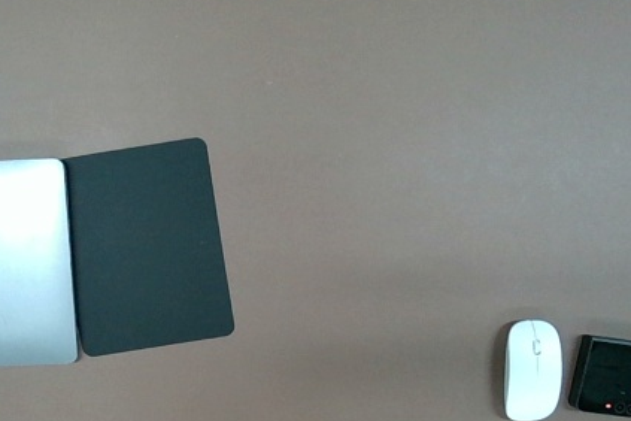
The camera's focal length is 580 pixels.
> Were the photo reflected across its vertical midline, where would the mouse end up, right or left?
A) right
B) left
B
> Cutting the print down the middle and keeping only the right piece, would you still have most of the mouse?
A) yes
B) no
A
